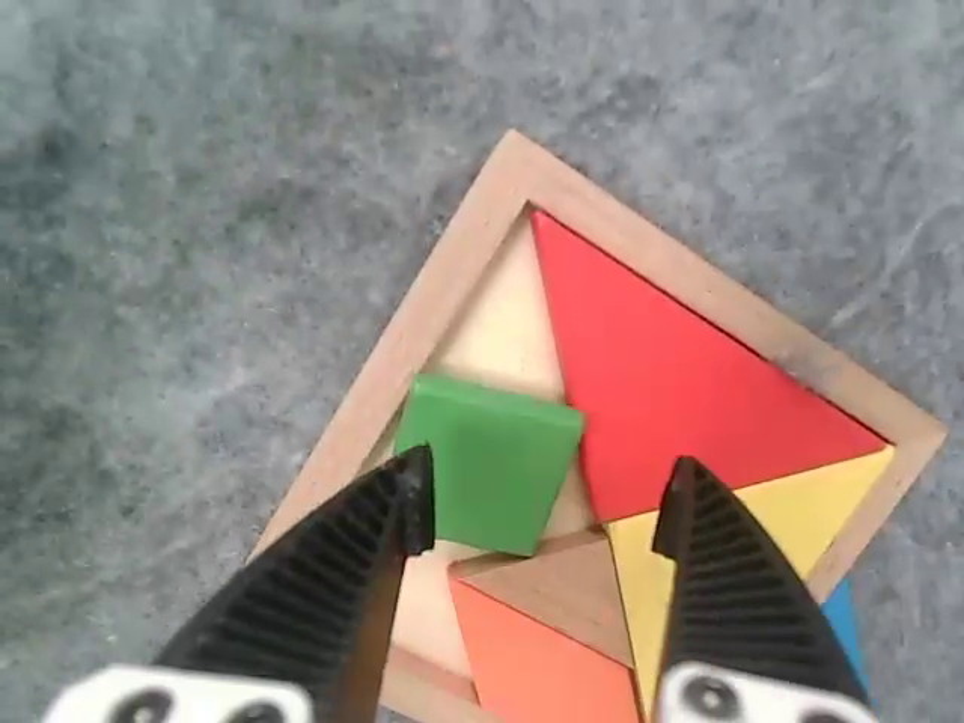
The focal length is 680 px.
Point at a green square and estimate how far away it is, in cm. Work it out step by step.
Pixel: (491, 458)
Edges: (395, 444), (560, 488)
Size in the image = √((560 − 395)² + (488 − 444)²) = 171 px
Physical size ≈ 3.6 cm
Depth = focal length × physical size ÷ size in the image = 680 × 3.6 ÷ 171 = 14.3 cm
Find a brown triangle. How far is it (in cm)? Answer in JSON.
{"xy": [565, 580], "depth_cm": 15.0}
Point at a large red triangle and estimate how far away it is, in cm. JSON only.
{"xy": [680, 375], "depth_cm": 14.4}
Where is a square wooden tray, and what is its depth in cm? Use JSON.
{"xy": [437, 279], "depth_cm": 13.8}
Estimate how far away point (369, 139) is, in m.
0.137
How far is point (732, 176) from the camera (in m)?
0.147
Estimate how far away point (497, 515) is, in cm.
14.4
